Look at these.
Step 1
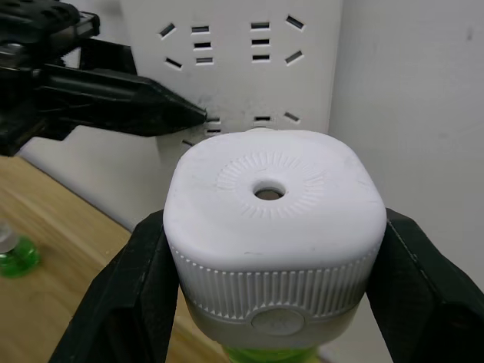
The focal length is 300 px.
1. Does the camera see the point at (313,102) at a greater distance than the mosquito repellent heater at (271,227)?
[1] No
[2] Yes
2
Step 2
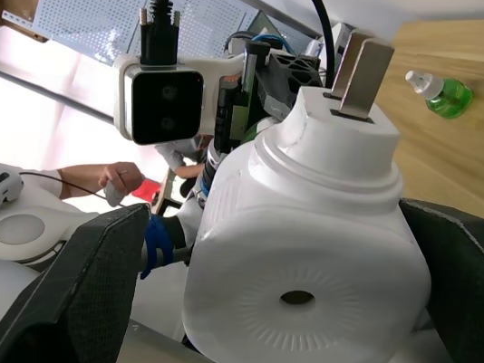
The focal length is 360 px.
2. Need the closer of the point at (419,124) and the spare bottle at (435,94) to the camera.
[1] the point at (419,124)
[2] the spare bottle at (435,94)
2
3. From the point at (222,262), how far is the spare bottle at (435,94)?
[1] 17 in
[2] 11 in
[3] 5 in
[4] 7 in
1
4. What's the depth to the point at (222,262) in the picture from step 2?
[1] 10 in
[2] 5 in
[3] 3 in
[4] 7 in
3
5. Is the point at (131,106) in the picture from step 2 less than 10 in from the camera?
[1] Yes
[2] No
1
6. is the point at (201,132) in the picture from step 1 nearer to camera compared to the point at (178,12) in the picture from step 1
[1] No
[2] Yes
1
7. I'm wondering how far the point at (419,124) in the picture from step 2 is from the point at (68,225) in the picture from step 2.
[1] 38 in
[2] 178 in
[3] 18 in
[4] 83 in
3
